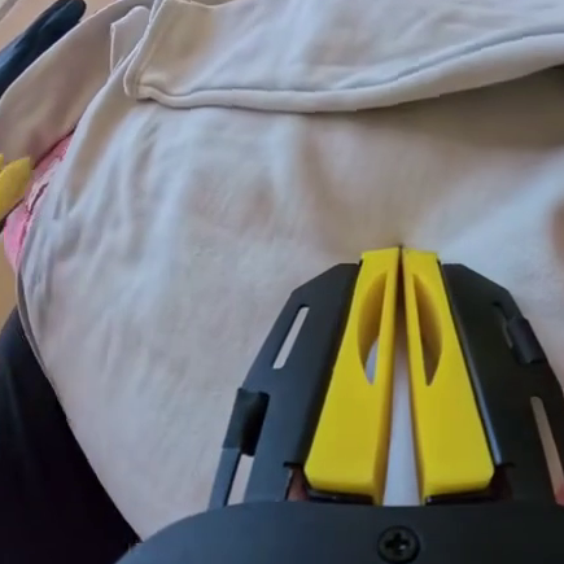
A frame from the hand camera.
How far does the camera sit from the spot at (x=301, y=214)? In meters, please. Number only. 0.238
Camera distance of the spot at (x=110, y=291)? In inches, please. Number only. 12.5
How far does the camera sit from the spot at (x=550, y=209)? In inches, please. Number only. 6.1
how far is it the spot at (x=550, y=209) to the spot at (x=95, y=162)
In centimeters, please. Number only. 47.8
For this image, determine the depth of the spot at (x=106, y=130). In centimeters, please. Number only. 43.5
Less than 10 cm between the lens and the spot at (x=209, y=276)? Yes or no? No.
